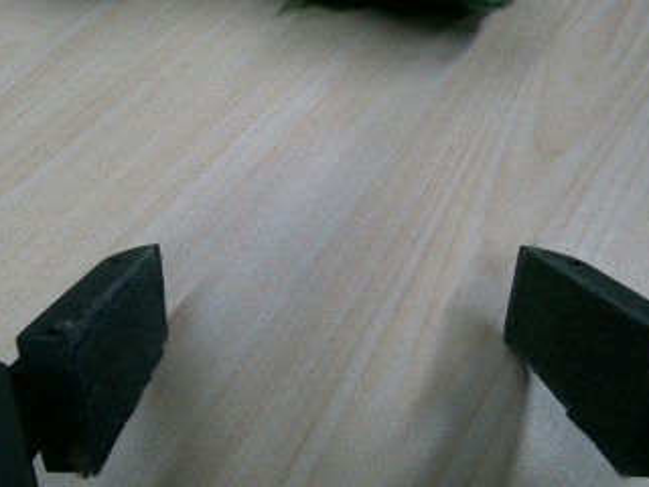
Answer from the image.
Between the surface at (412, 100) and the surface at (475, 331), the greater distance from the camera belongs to the surface at (412, 100).
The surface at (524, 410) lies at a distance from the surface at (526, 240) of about 4 centimeters.
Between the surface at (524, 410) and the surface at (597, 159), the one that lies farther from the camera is the surface at (597, 159).
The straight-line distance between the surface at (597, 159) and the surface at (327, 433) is 11 centimeters.
